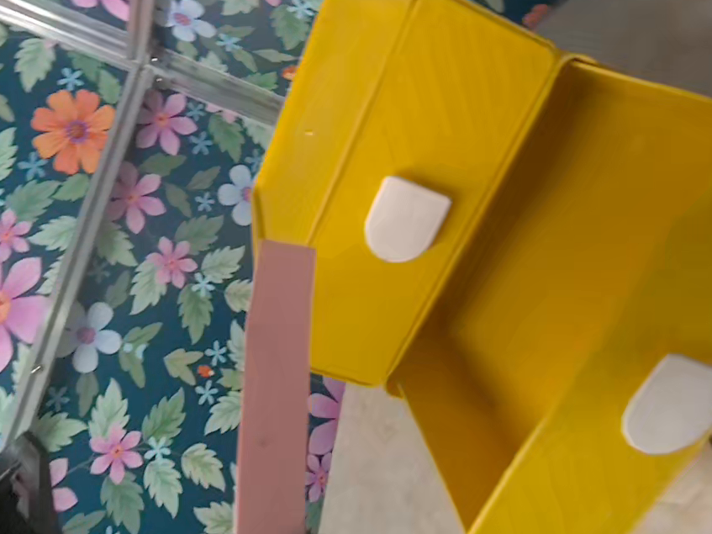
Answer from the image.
Find out if the point at <141, 302> is farther than 970 mm from the camera
1. No
2. Yes
1.
Give me the direct distance from the point at <141, 302> to the point at <404, 142>.
1. 885 mm
2. 574 mm
2.
Now find how far the point at <568, 514> is from the point at <675, 418>.
1. 54 mm
2. 34 mm
1.
What's the as-the-crow-flies distance from the point at <213, 124> to the point at <165, 477>?
1. 475 mm
2. 225 mm
1.
Could you figure out which of the point at <568, 514> and the point at <139, 172> is farther away?
1. the point at <568, 514>
2. the point at <139, 172>
2.
I want to know how far the point at <675, 418> is from the camera.
1. 115 mm
2. 440 mm
3. 859 mm
4. 225 mm
4.
